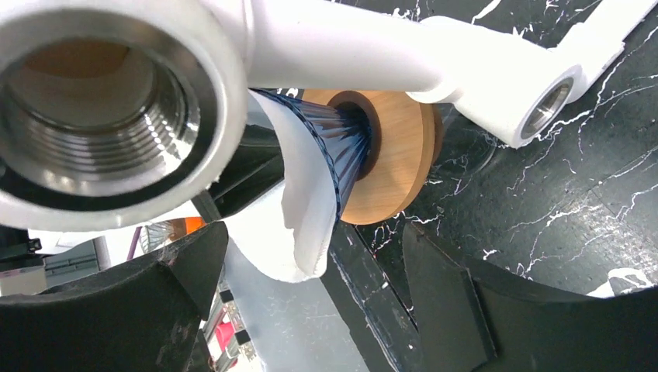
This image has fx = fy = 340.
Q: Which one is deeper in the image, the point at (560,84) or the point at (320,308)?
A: point at (320,308)
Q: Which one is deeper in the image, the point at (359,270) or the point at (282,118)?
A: point at (359,270)
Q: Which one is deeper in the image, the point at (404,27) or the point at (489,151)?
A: point at (489,151)
